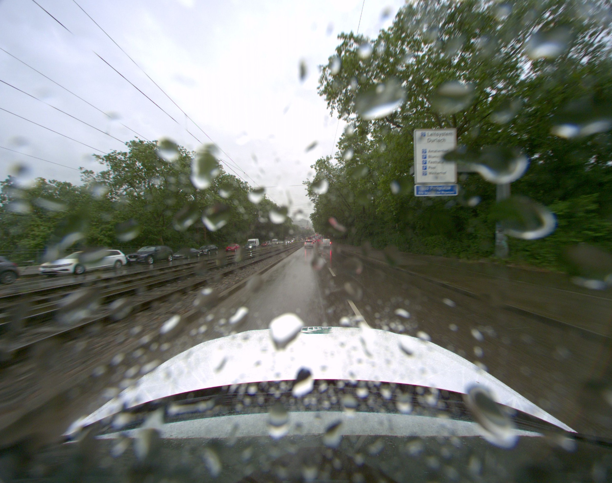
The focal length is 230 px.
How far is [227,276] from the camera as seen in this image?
938 cm

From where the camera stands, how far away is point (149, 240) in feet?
99.9

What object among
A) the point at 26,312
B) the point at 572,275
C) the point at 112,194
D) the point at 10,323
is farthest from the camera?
the point at 112,194

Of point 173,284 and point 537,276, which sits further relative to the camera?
point 537,276

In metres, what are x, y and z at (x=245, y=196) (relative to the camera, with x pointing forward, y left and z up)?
(52.82, 15.00, 10.02)

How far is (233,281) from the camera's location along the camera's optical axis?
7.95 meters

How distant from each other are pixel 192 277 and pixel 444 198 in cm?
1380

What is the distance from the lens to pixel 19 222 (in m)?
38.4

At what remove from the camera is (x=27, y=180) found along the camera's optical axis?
136ft

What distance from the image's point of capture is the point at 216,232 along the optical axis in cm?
4828

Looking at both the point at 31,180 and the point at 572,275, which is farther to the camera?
the point at 31,180

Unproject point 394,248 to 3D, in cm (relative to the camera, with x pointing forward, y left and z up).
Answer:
(2405, -885, -84)

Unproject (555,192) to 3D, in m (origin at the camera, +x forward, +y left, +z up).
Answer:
(11.77, -12.63, 2.42)

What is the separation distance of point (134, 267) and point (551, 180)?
30.3 meters

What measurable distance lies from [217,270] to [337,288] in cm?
730

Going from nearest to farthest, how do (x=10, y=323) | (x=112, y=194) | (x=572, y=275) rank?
(x=10, y=323) → (x=572, y=275) → (x=112, y=194)

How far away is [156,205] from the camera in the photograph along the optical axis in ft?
91.3

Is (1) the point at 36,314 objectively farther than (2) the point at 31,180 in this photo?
No

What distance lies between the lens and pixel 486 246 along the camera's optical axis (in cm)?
1168

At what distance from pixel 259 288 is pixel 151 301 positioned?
2911 mm

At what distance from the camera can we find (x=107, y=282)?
9.23 m

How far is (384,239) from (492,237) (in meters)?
15.7

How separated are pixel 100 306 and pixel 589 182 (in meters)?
18.3
